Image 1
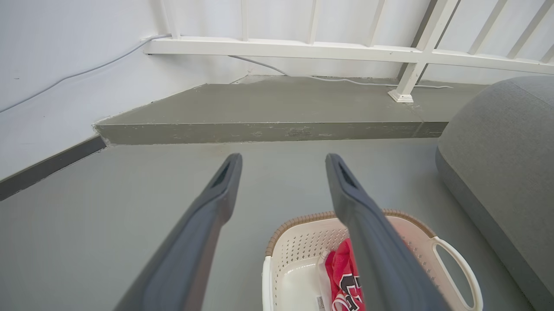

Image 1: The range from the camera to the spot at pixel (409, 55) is 681 mm.
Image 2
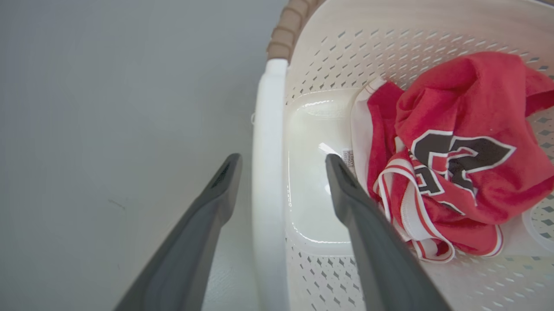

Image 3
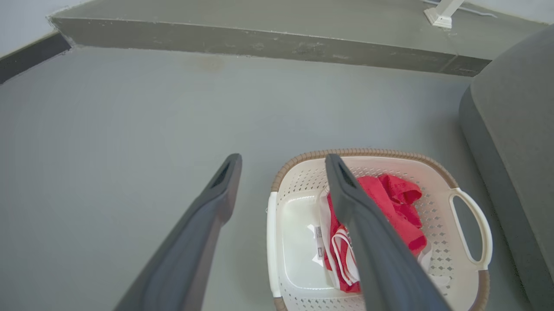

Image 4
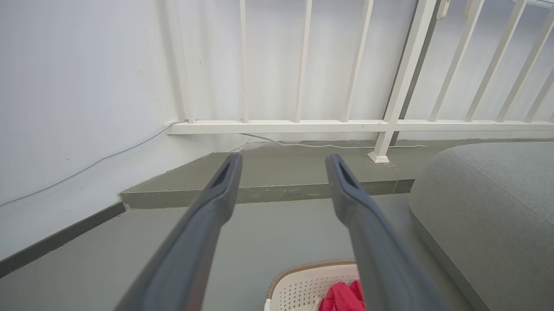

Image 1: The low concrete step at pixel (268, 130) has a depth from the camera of 661 mm.
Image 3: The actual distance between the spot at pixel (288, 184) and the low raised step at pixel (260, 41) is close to 380 mm.
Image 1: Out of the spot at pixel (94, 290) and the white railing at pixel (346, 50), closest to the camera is the spot at pixel (94, 290).
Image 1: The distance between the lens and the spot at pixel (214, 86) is 790 mm.
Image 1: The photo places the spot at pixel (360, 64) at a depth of 923 mm.
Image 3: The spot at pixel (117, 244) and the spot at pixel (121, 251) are 13 mm apart.
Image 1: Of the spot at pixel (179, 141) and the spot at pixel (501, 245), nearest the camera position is the spot at pixel (501, 245).
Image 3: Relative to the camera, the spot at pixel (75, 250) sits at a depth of 328 mm.
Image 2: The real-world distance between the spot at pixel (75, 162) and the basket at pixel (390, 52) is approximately 333 mm.
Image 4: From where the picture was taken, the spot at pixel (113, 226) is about 671 mm away.
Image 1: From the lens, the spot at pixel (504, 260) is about 401 mm away.
